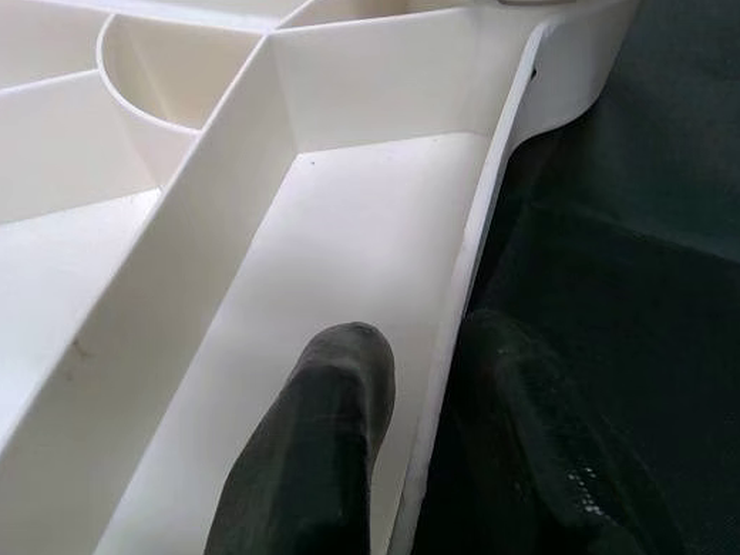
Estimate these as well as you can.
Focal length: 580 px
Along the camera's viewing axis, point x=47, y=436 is 101 millimeters out.
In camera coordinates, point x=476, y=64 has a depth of 157 millimeters.
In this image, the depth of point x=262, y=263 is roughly 160 millimeters.
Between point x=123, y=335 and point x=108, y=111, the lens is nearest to point x=123, y=335.
